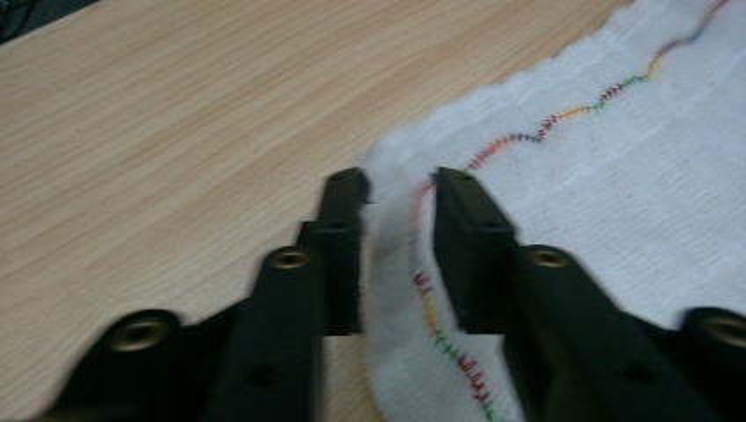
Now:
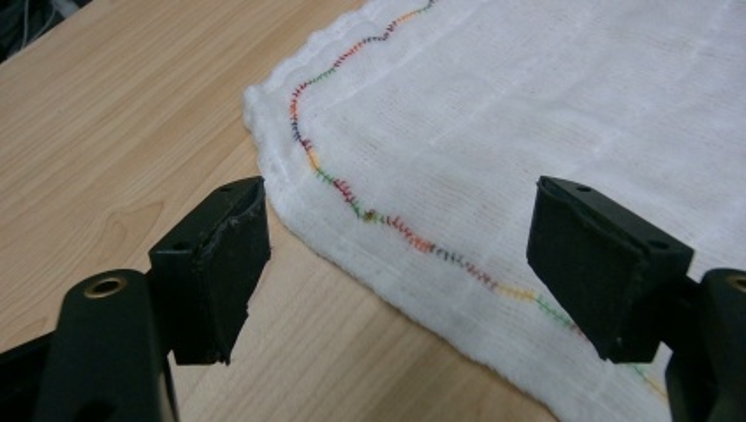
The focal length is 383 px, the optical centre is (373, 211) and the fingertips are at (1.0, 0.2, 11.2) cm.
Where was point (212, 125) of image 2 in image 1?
[282, 207]
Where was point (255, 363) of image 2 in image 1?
out of view
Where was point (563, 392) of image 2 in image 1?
out of view
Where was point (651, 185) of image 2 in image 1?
out of view
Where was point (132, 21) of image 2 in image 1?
[194, 22]
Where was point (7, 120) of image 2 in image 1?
[3, 125]
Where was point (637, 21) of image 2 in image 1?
out of view
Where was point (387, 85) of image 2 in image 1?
[543, 216]
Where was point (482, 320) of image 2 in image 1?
out of view
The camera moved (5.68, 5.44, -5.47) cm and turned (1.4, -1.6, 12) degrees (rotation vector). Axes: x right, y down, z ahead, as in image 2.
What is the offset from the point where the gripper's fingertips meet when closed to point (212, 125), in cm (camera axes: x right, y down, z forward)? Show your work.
Same point in image 1: (282, 207)
Lens distortion: small
Without the rotation = (282, 207) rotated by (-1.4, 1.6, -12) degrees = (295, 234)
Shift in y = 234 - 125 = 109 px
Pixels from centre = 234 - 211 = 23 px
Depth = (focal length * move down - pixels from centre * move ahead) / shift = (383 * 5.44 - 23 * (-5.47)) / 109 = (2083.52 - (-125.81)) / 109 = 2209.33 / 109 = 20.3 cm
Right of the camera = (x - centre x) * depth / focal length = (212 - 373) * 20.3 / 383 = -8.5 cm
Down from the camera = (y - centre y) * depth / focal length = (125 - 211) * 20.3 / 383 = -4.6 cm
Offset = (right, down, depth) - fingertips = (-8.5, -4.6, 20.3) - (1.0, 0.2, 11.2) = (-9.5, -4.8, 9.1) cm
Between the fingers? no
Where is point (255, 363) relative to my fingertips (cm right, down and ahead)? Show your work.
Same point in image 1: out of view, so can't triangulate
Depth: about 14.1 cm
Right of the camera = (x - centre x) * depth / focal length = (255 - 373) * 14.1 / 383 = -4.3 cm
Down from the camera = (y - centre y) * depth / focal length = (363 - 211) * 14.1 / 383 = 5.6 cm
Offset = (right, down, depth) - fingertips = (-4.3, 5.6, 14.1) - (1.0, 0.2, 11.2) = (-5.3, 5.4, 2.9) cm
Between the fingers? no
